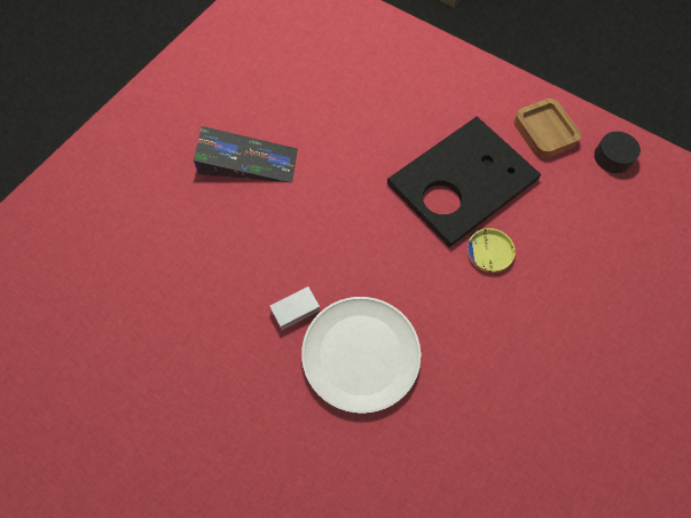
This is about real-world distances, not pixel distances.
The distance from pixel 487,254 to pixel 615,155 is 234mm.
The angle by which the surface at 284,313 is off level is 0°.
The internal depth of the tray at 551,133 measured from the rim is 9mm.
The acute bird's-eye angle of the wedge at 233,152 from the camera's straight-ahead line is 85°.
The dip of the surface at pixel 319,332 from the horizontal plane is 20°.
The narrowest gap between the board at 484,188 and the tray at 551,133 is 26mm.
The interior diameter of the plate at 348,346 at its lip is 138mm.
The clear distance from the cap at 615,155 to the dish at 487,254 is 185mm.
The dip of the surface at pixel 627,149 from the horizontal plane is 0°.
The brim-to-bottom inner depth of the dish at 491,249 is 7mm.
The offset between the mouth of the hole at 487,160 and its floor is 8mm.
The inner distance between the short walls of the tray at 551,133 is 64mm.
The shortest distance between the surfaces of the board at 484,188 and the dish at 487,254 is 7mm.
